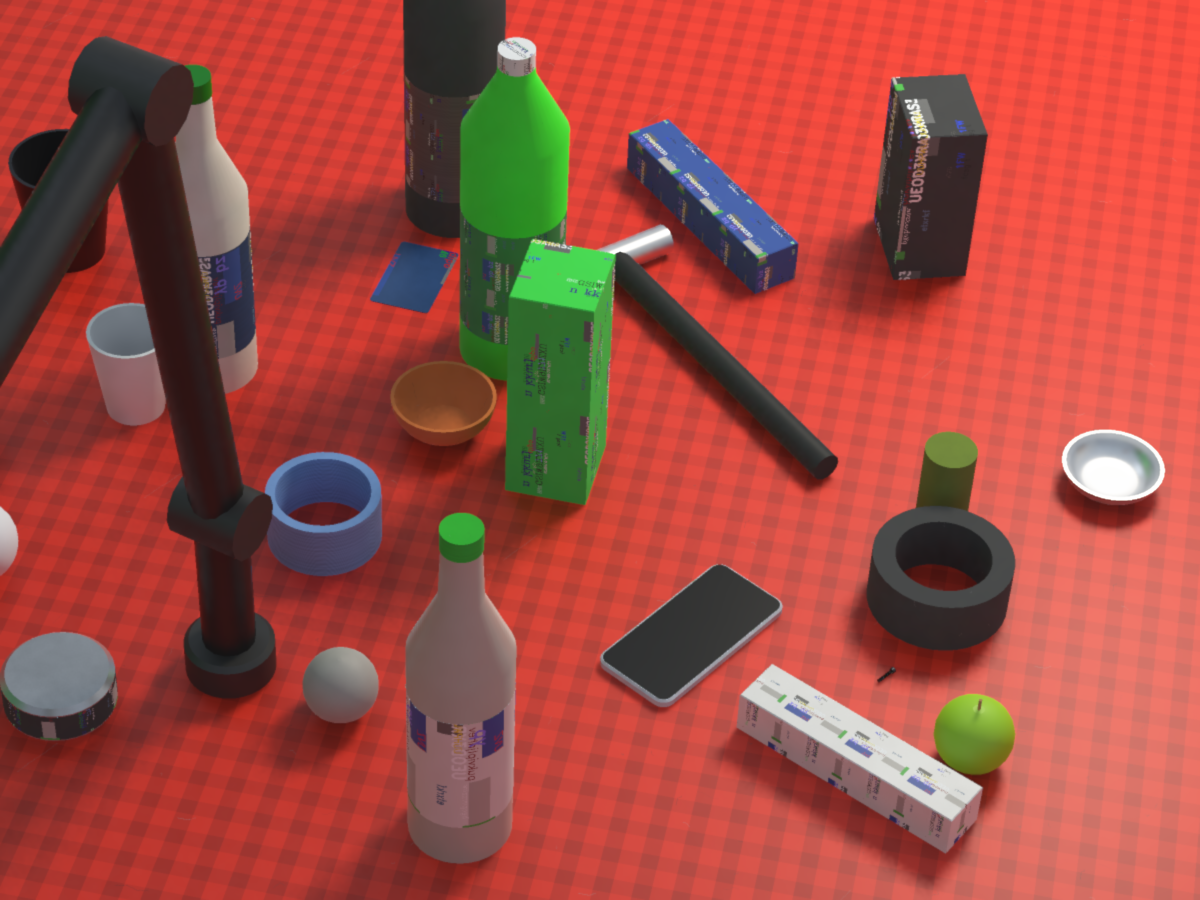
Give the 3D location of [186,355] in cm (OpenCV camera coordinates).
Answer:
(-27.7, -6.3, 197.5)

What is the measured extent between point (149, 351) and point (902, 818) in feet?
2.36

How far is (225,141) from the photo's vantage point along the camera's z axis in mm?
2727

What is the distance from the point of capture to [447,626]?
1.98 m

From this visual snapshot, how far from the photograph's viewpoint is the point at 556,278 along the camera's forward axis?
227.9cm

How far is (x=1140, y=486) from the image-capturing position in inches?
95.53

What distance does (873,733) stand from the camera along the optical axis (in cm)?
217.6

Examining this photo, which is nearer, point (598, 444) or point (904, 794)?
point (904, 794)

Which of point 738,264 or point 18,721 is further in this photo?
point 738,264

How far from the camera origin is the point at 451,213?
8.586 feet

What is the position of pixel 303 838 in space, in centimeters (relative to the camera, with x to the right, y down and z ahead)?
(-21.4, 28.1, 213.3)

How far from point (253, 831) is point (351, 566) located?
27.1cm

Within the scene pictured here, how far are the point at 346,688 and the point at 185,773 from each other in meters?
0.13

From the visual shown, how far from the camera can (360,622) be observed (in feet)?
7.51

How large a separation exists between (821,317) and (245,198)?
1.729ft

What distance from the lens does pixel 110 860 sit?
2.11 m

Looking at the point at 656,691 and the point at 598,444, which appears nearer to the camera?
the point at 656,691
